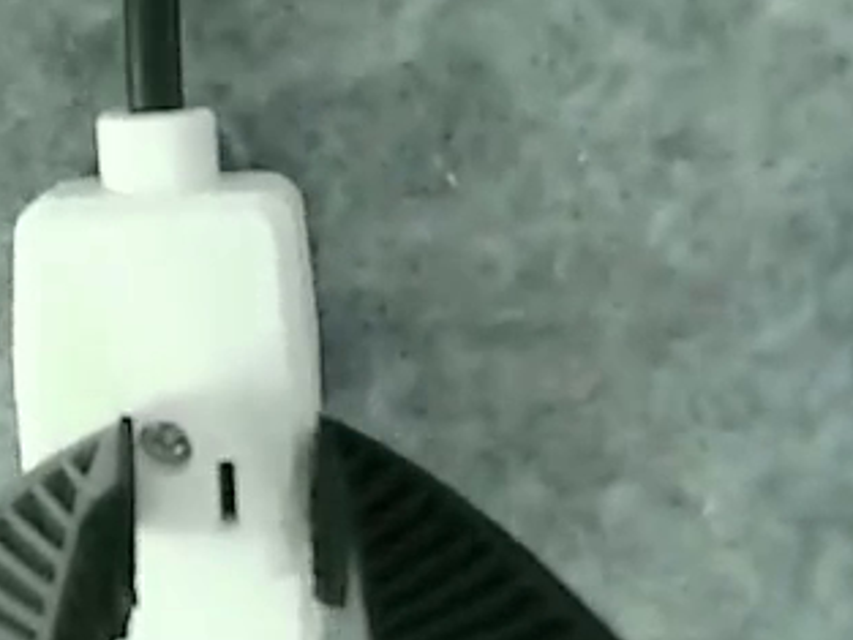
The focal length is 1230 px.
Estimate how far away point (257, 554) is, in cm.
11.7
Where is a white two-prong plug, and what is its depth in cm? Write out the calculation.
Position in the image: (162, 270)
Edges: (14, 388), (320, 388)
Apparent span = 320 − 14 = 306 px
Actual span ≈ 3.0 cm
Distance = focal length × actual span / apparent span = 1230 × 3.0 / 306 = 12.1 cm
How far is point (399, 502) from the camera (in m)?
0.11
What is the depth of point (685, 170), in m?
0.12
